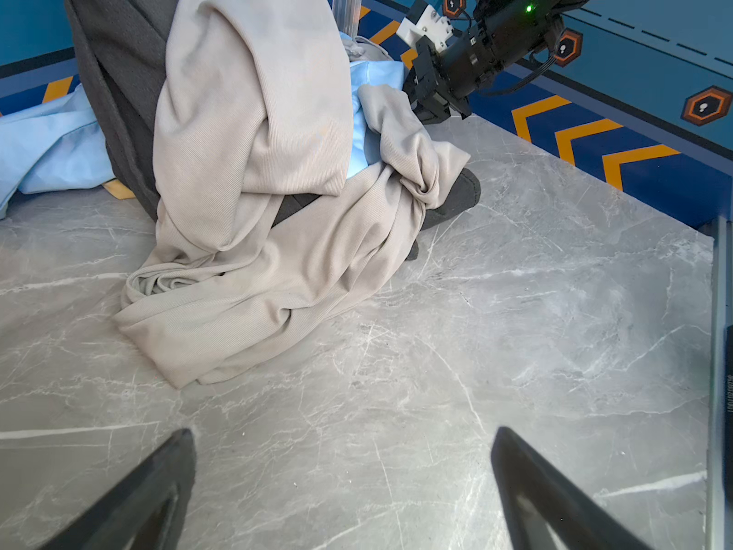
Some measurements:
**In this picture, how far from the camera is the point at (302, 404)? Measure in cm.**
about 25.5 cm

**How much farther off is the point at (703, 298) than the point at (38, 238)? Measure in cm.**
about 11.3 cm

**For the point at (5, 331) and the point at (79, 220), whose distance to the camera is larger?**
the point at (79, 220)

